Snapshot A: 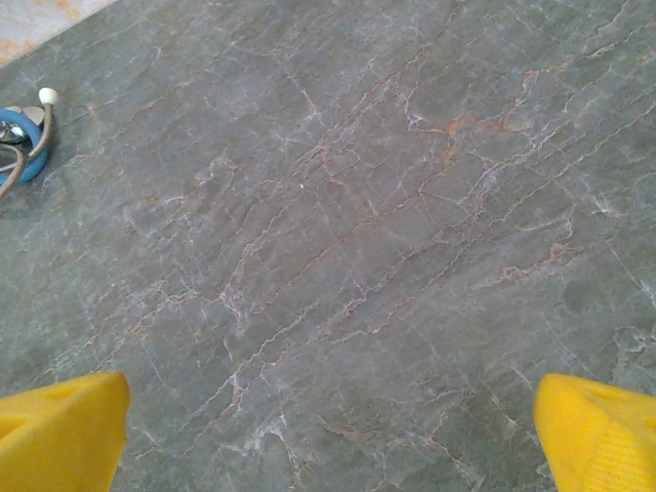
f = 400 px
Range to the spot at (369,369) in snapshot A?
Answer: 185 mm
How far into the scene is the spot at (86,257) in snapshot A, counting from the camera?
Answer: 256 mm
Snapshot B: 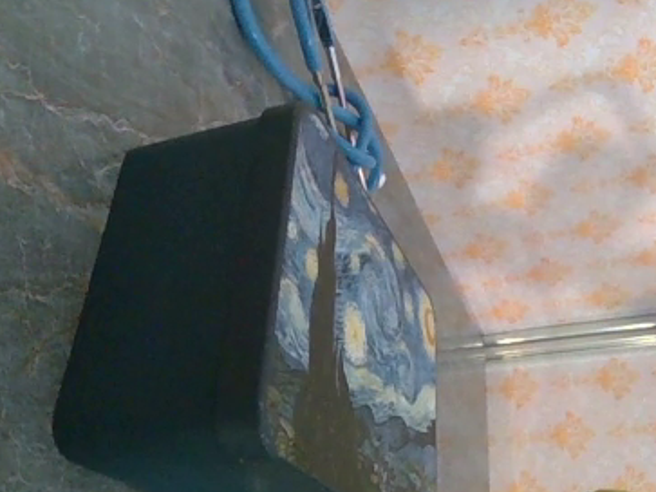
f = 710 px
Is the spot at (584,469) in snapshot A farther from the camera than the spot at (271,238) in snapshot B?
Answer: No
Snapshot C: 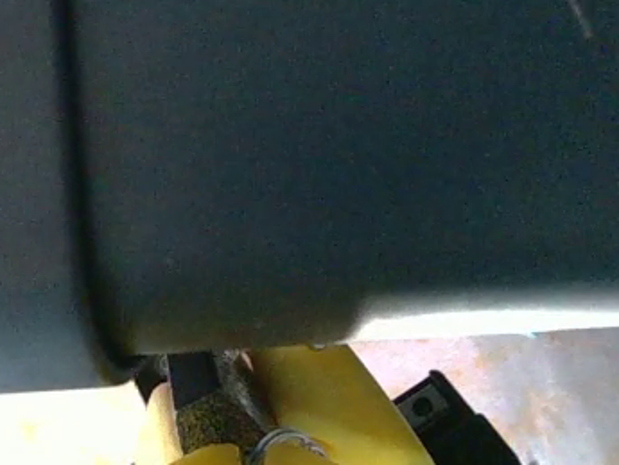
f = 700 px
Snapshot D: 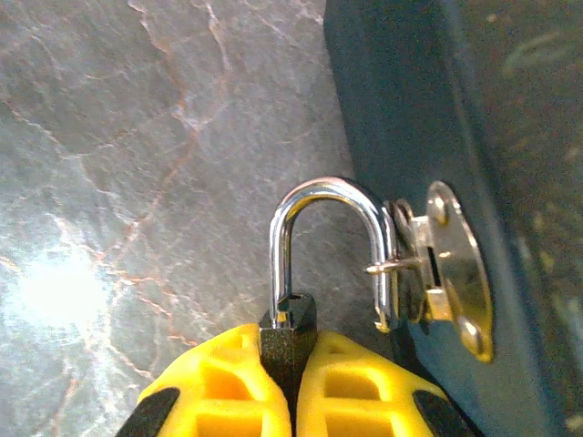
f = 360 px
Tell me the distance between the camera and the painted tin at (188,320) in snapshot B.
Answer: 215 mm
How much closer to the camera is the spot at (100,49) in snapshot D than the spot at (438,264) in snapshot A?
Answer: 78 mm
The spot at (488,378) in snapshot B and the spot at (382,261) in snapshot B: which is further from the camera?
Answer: The spot at (488,378) in snapshot B
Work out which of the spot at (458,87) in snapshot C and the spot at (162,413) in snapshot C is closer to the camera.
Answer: The spot at (458,87) in snapshot C
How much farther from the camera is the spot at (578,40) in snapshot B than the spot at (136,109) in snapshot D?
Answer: 471 mm
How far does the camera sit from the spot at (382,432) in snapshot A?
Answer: 175 mm
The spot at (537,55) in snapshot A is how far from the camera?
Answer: 215 mm
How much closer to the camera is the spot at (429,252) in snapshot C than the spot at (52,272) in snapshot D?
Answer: 41 mm
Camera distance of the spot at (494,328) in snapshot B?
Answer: 955 mm
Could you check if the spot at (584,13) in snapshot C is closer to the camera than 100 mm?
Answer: Yes
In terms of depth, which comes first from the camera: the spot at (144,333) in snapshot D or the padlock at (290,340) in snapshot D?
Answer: The padlock at (290,340) in snapshot D
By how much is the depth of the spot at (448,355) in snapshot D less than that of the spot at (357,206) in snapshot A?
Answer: 149 mm
